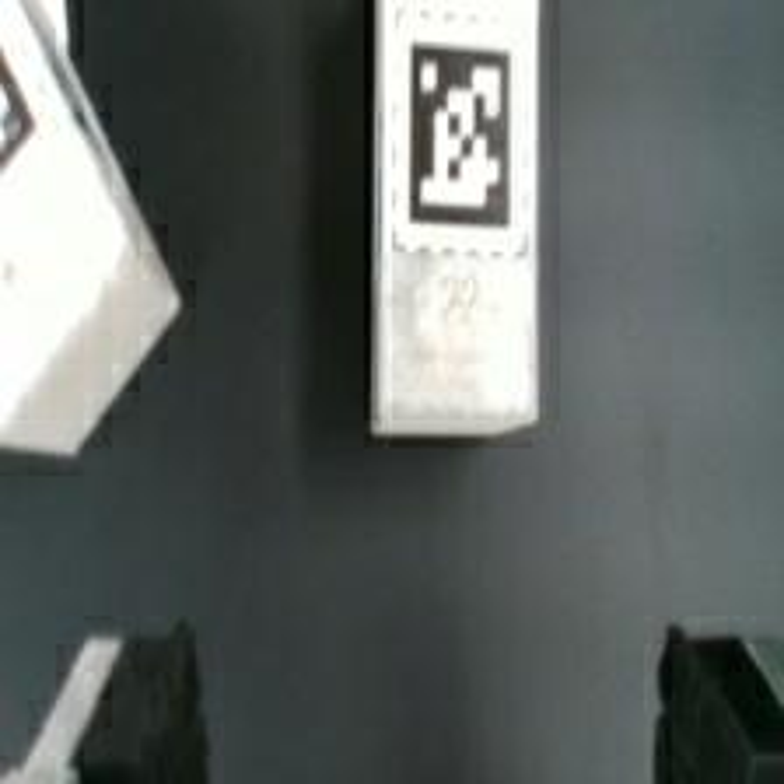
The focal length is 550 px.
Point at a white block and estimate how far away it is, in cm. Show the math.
Position in the image: (456, 257)
Edges: (376, 218), (533, 218)
Size in the image = 533 - 376 = 157 px
Physical size: about 3.0 cm
Depth = focal length * physical size / size in the image = 550 * 3.0 / 157 = 10.5 cm
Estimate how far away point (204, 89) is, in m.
0.13
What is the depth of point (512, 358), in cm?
10.3
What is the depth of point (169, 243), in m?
0.13
